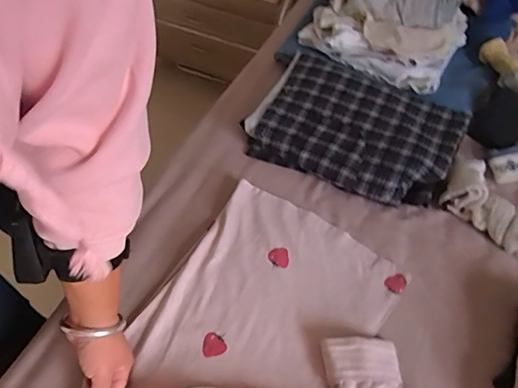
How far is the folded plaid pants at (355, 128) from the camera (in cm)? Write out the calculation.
Opposite edges: (265, 96), (451, 168)
Real size ≈ 32.0 cm
Apparent size = √((451 - 265)² + (168 - 96)²) = 199 px
Focal length ≈ 450 px
Distance = focal length × real size / apparent size = 450 × 32.0 / 199 = 72.4 cm
